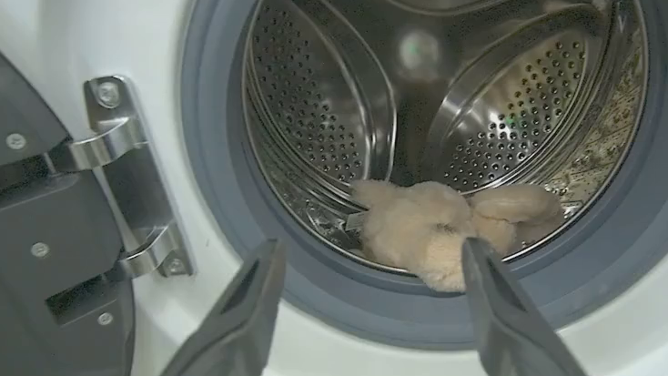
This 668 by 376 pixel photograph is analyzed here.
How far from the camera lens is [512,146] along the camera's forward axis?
612mm

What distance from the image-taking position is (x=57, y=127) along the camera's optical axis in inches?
10.11

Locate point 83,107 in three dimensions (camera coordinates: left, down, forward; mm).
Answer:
(150, -47, 287)

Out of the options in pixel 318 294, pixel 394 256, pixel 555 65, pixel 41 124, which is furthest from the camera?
pixel 555 65

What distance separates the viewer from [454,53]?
59.9 cm

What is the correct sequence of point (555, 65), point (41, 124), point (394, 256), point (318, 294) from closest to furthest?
point (41, 124)
point (318, 294)
point (394, 256)
point (555, 65)

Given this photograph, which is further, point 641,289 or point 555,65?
point 555,65

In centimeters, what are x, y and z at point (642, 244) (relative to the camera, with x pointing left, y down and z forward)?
(-21.2, 3.8, 28.5)

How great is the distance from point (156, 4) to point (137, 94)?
0.179ft

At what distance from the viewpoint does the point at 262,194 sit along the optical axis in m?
0.361

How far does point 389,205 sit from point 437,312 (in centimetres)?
14.5

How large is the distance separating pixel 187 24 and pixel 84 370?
0.213 m

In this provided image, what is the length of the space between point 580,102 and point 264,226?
45.0 cm

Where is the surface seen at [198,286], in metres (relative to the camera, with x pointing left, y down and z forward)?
(0.102, 0.075, 0.345)

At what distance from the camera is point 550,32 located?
0.559m

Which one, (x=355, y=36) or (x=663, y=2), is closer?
(x=663, y=2)

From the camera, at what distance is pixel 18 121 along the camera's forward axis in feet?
0.763

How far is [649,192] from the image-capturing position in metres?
0.293

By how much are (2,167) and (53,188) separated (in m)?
0.024

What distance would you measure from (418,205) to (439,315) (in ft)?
0.442

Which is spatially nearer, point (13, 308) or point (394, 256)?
point (13, 308)

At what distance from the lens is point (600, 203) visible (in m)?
0.342

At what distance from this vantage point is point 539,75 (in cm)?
58.1
